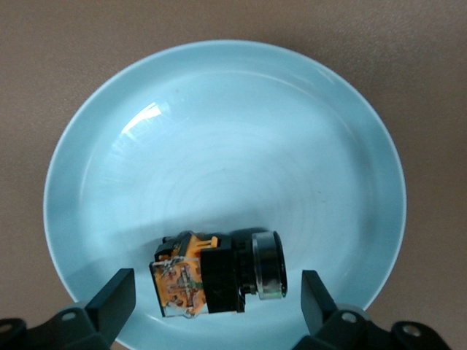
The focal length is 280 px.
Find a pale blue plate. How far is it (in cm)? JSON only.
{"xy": [220, 131], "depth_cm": 14.6}
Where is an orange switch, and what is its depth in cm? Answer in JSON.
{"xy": [217, 273], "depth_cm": 13.8}
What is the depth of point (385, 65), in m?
0.15
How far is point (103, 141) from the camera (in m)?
0.14
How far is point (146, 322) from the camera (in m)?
0.17
